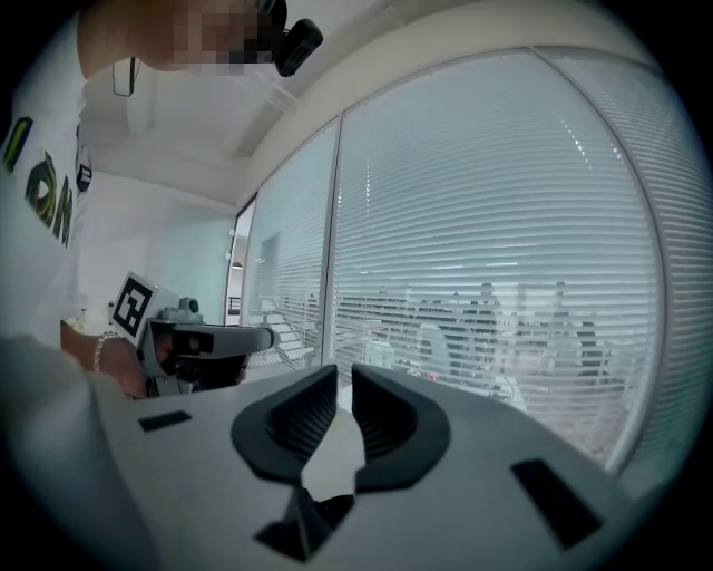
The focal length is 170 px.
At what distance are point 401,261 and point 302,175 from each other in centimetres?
92.7

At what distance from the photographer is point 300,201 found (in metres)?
0.94

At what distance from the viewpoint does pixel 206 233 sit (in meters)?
1.74

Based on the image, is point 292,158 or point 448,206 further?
point 292,158

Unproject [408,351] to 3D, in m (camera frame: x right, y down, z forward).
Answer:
(0.158, 0.210, 0.480)

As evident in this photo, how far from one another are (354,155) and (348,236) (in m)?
0.43

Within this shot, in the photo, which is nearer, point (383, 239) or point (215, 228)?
point (383, 239)

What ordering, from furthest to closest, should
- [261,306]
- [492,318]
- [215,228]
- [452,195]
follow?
[215,228] → [261,306] → [452,195] → [492,318]

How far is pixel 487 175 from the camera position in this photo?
36.6 centimetres

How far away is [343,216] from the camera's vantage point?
2.306ft

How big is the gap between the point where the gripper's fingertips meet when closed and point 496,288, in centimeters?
43.7

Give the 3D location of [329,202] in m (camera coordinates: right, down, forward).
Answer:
(-0.130, -0.384, 0.752)

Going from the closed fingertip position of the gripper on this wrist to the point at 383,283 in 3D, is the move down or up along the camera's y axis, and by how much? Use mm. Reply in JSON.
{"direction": "up", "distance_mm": 50}

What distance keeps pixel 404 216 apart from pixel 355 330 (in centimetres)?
43.6

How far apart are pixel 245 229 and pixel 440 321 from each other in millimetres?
2502

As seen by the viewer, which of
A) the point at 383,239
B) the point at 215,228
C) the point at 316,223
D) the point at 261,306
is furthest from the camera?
the point at 215,228

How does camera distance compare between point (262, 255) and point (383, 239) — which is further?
point (262, 255)

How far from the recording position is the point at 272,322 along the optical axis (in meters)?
0.99

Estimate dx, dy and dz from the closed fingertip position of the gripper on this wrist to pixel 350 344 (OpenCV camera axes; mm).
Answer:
(-16, 179, 510)

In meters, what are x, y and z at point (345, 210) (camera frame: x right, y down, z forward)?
(-0.046, -0.317, 0.699)

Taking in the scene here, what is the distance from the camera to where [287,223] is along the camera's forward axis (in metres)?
0.99

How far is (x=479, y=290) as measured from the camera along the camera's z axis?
1.241ft

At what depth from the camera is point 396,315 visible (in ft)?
1.71

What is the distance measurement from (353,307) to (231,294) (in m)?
2.25

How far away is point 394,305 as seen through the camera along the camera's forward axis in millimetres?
527

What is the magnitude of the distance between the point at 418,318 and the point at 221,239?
2.59m

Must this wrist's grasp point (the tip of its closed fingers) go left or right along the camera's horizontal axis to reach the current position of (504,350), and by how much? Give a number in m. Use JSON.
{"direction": "right", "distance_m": 0.374}
